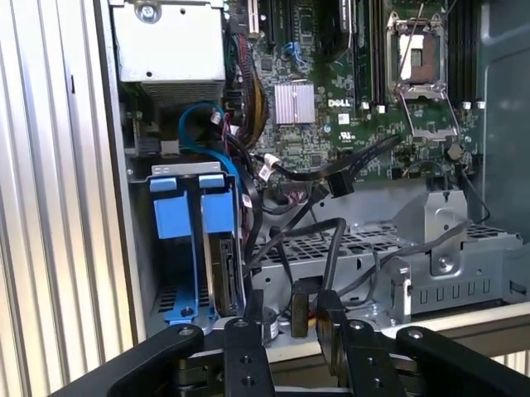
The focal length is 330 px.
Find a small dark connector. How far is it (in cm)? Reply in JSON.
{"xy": [339, 181], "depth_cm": 18.3}
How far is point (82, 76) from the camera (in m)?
0.333
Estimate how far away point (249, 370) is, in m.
0.086
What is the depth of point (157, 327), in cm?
23.6
